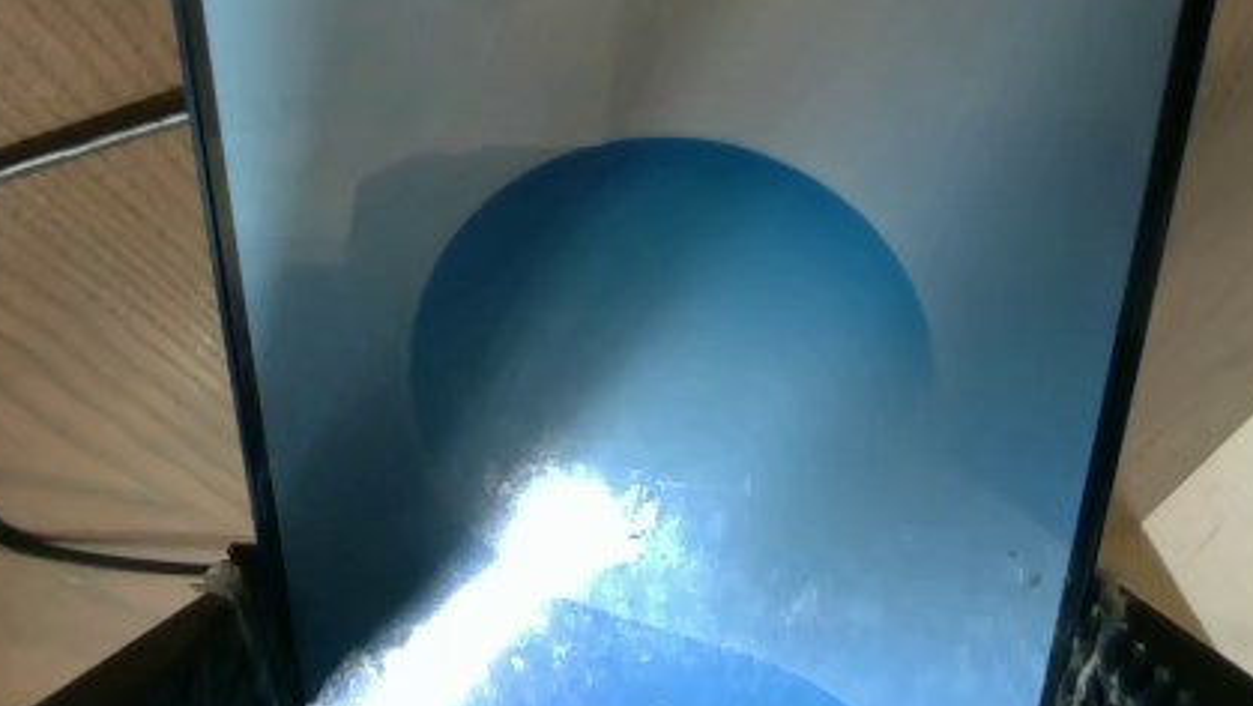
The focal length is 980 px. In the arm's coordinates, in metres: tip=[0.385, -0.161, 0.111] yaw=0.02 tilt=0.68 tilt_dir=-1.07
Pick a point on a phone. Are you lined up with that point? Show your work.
Phone: pixel (695, 43)
Where the gripper would land if lowered vertically: (670, 638)
Error right in the picture: about 0.014 m
Error up in the picture: about 0.045 m
Picture right, in the arm's axes = (cos(yaw), sin(yaw)) = (cos(0.02), sin(0.02)) = (1.000, 0.020)
Picture up, in the arm's axes = (-sin(yaw), cos(yaw)) = (-0.020, 1.000)
Move = error right * picture right + error up * picture up = 0.014 * (1.000, 0.020) + 0.045 * (-0.020, 1.000) = (0.013, 0.045) m
Target = tip + move = (0.385, -0.161) + (0.013, 0.045) = (0.398, -0.116) m
Length of the move = sqrt(0.013^2 + 0.045^2) = 0.047 m
Lined up (within 0.02 m)? 0.047 >= 0.02, so no
